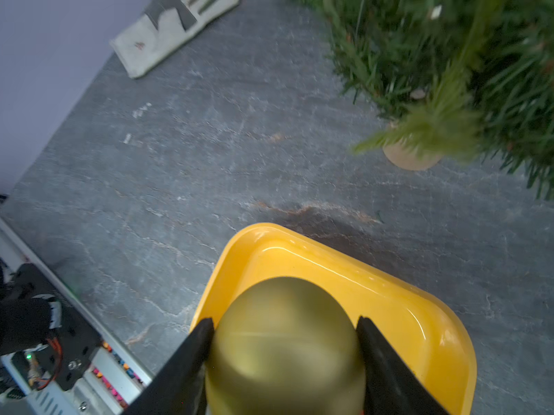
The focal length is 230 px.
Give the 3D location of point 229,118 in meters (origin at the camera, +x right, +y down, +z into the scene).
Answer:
(-0.077, -0.136, 0.380)

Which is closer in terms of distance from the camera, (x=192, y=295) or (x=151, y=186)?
(x=192, y=295)

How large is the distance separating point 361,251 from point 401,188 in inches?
3.63

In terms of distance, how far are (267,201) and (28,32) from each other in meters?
0.498

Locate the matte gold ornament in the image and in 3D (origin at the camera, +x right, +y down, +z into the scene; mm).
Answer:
(286, 344), at (3, 39, 72)

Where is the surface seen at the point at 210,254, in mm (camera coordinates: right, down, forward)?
(-93, 61, 331)

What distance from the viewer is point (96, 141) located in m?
0.433

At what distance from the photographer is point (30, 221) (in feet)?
1.378

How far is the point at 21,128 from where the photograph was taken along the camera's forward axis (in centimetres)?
44.5

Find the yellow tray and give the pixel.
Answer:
(343, 268)

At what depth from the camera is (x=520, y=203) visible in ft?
0.866

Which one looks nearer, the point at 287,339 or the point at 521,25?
the point at 287,339

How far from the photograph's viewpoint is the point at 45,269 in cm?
38.7

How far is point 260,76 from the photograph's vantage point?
387 mm

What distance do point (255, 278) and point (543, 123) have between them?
0.280 m

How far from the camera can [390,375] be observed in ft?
0.222

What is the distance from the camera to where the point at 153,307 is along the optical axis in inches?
13.05

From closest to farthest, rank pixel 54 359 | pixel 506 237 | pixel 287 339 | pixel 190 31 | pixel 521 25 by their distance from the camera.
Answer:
pixel 287 339, pixel 521 25, pixel 506 237, pixel 54 359, pixel 190 31

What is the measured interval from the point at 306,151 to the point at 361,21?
22.9 cm
